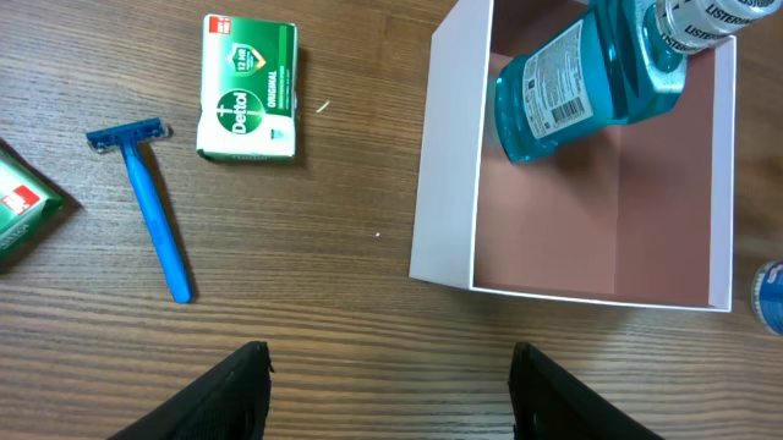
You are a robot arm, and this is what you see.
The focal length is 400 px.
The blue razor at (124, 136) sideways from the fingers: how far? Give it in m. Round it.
For the blue razor at (124, 136): 0.16 m left.
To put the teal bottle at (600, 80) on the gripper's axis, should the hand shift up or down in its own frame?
The gripper should go up.
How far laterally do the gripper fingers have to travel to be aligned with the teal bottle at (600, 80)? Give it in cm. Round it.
12 cm right, more or less.
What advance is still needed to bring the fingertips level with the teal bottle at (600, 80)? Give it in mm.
163 mm forward.
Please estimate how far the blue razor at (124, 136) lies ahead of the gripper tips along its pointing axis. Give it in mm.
About 161 mm, forward only.
